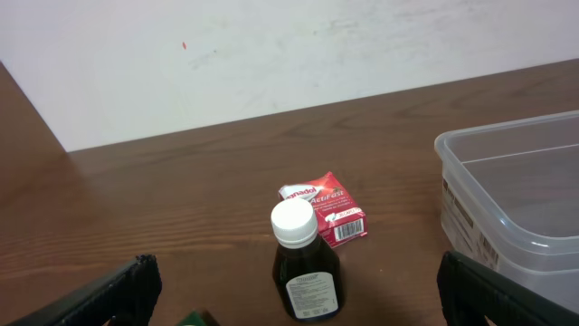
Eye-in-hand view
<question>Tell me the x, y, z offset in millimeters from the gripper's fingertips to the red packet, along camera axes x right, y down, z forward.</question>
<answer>(52, 28, 197)</answer>
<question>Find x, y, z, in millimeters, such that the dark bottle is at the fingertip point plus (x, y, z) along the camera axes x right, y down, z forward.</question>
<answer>(11, 38, 111)</answer>
